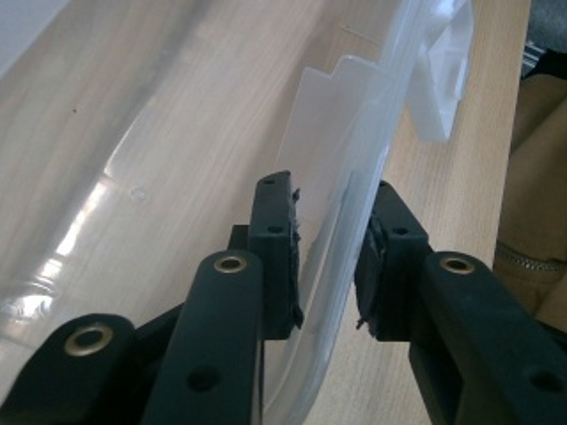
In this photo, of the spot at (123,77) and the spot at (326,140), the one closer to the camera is the spot at (326,140).
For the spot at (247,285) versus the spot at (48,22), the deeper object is the spot at (48,22).
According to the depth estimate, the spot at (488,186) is 202 mm from the camera.
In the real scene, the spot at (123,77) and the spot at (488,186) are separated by 197 mm, point to point.
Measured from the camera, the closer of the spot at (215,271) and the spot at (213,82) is the spot at (215,271).
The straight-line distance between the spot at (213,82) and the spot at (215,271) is 150 mm.
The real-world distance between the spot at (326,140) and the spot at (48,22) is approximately 184 mm.
